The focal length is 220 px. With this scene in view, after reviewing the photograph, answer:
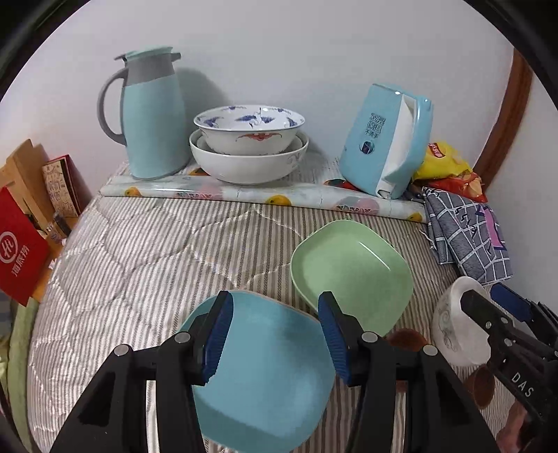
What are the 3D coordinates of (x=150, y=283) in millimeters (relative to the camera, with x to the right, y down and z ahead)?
(-152, 50, 224)

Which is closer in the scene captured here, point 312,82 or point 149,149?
point 149,149

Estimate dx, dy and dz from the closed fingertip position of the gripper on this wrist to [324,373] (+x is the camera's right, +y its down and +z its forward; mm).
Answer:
(44, 82, 32)

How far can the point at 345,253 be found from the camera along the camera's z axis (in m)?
0.279

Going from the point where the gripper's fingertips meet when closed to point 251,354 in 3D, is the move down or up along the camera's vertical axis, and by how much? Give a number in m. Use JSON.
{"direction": "down", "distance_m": 0.074}

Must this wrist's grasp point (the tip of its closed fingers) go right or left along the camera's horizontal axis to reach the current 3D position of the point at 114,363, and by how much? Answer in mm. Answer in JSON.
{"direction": "left", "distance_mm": 59}

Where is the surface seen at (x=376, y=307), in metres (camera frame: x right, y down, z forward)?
(0.123, 0.080, 0.233)

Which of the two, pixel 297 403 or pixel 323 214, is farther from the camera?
pixel 323 214

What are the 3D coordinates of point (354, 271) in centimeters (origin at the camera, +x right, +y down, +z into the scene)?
(10.3, 3.9, 26.4)

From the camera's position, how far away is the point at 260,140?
264 mm

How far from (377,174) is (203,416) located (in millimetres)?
404

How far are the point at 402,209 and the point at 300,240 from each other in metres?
0.194

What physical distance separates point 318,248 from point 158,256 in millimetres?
208

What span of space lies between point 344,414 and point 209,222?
29.1 centimetres

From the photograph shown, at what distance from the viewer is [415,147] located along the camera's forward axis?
0.224 meters

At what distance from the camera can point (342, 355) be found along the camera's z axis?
0.071 meters

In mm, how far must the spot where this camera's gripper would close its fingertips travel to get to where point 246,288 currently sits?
113

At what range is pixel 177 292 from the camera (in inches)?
8.77

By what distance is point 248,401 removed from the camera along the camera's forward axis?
0.507 feet

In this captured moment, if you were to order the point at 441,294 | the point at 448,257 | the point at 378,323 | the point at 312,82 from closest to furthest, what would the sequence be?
the point at 378,323 < the point at 441,294 < the point at 448,257 < the point at 312,82

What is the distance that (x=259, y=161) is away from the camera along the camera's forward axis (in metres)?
0.263

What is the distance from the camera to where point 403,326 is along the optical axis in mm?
218

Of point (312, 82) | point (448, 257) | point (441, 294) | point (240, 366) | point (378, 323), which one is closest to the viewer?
point (240, 366)

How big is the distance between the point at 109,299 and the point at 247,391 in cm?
19.7

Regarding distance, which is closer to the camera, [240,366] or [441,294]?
[240,366]

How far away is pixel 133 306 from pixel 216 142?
24.3cm

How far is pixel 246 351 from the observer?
18.6cm
